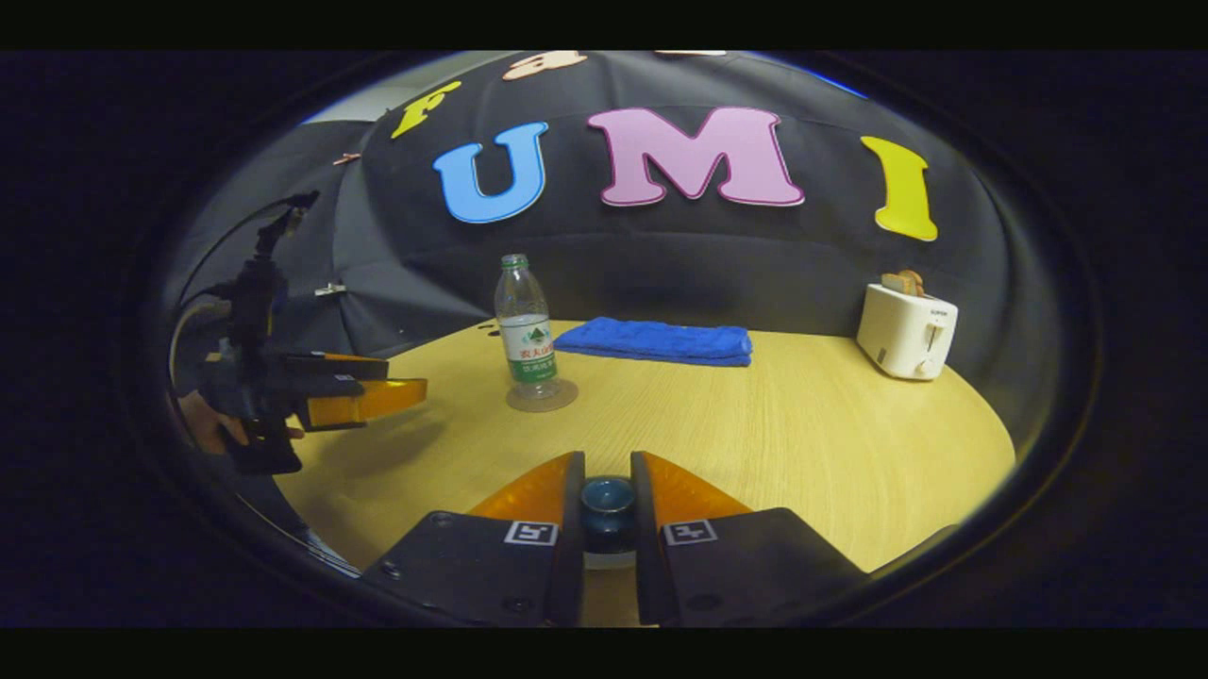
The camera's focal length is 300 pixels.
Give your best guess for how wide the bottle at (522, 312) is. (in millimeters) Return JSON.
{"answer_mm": 63}
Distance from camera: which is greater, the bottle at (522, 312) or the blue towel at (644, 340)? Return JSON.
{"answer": "blue towel"}
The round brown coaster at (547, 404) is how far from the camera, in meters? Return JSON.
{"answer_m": 0.403}
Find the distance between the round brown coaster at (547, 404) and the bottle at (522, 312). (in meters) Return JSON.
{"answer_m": 0.147}
